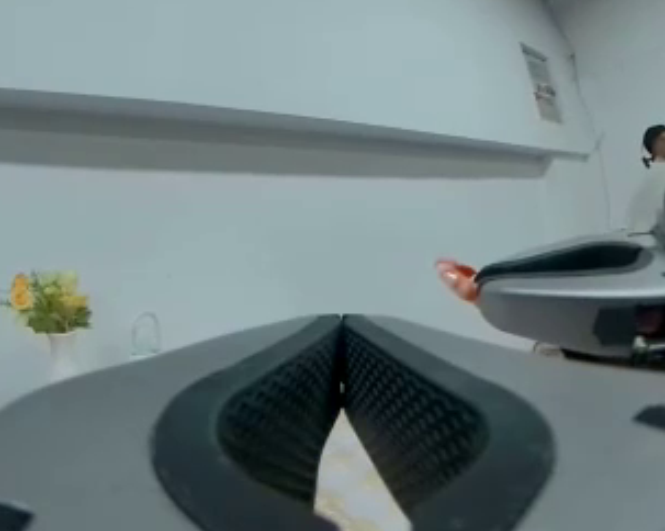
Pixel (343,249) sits 1086 mm from the camera.
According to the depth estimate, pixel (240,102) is 741 mm from the camera.
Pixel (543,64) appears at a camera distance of 1558 mm.
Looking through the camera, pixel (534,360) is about 81 mm away.
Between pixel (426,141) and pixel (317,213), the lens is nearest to pixel (317,213).
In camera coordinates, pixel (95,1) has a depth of 517 mm.
